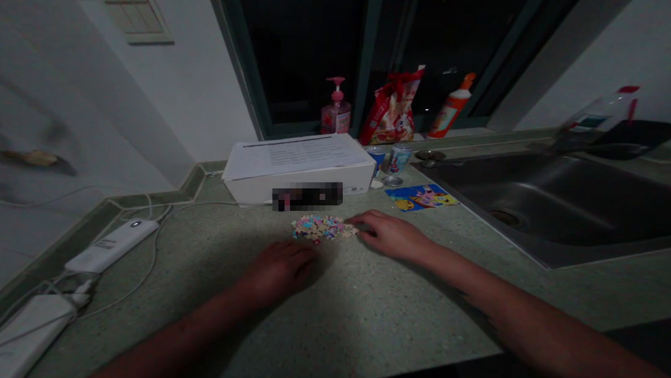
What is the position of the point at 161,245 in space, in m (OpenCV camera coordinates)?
(-0.379, 0.162, 0.360)

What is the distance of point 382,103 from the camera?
603 millimetres

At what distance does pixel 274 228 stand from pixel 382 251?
235 millimetres

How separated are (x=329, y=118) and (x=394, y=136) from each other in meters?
0.22

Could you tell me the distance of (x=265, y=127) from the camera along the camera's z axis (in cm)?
63.8

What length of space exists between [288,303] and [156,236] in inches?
14.12

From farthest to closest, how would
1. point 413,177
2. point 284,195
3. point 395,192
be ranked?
point 413,177
point 395,192
point 284,195

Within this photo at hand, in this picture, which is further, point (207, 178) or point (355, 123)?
point (355, 123)

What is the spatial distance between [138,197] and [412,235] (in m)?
0.71

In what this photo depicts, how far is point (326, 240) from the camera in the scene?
0.39 m

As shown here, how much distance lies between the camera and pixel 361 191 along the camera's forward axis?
20.04 inches

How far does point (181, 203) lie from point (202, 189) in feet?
0.28

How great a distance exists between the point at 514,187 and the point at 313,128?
0.81 meters

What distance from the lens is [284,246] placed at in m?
0.31

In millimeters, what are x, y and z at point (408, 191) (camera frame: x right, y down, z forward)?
(195, 8, 539)

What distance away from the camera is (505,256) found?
38.4 centimetres

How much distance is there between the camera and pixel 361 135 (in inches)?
28.51

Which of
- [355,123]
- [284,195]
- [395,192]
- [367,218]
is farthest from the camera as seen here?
[355,123]

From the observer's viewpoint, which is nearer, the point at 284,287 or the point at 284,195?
the point at 284,287

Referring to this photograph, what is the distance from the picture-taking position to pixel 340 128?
61.1cm

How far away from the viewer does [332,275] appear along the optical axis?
0.33m

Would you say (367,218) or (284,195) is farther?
(284,195)

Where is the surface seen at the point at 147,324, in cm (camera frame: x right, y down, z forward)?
(-27.9, 26.5, 23.9)
